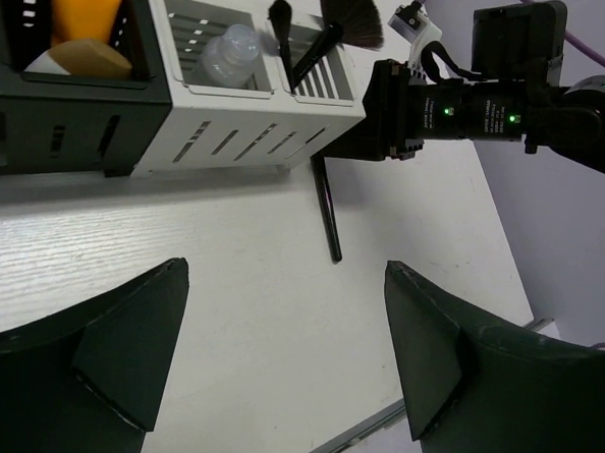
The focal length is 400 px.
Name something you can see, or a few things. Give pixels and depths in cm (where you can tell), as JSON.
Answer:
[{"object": "black organizer", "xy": [71, 118], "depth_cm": 24.2}, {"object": "clear bottle", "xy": [231, 53]}, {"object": "smaller brush", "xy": [279, 17], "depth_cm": 30.3}, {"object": "fan brush", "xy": [347, 8], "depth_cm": 36.6}, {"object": "orange tube", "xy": [83, 4], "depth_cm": 25.7}]

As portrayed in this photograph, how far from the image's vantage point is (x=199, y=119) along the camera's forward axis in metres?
0.289

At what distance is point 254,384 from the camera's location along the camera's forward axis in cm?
37.9

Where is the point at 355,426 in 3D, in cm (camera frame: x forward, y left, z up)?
(43.2, -5.8, -21.6)

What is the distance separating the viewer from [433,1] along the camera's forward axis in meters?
0.843

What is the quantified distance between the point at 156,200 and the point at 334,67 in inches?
8.41

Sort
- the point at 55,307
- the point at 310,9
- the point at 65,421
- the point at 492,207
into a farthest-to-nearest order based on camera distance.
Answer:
the point at 492,207 → the point at 310,9 → the point at 55,307 → the point at 65,421

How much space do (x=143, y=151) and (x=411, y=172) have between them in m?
0.426

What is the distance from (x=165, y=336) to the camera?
0.126m

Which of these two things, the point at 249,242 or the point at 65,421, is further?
the point at 249,242

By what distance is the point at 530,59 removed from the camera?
0.340 metres

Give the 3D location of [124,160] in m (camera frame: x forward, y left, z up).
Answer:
(0.326, 0.146, 0.055)

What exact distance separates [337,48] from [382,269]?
276mm

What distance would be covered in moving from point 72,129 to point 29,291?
5.19 inches

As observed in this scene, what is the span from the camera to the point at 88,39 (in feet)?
0.828

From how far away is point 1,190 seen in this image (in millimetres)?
303

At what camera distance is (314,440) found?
0.399 metres

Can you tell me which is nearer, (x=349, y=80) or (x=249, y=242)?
(x=349, y=80)
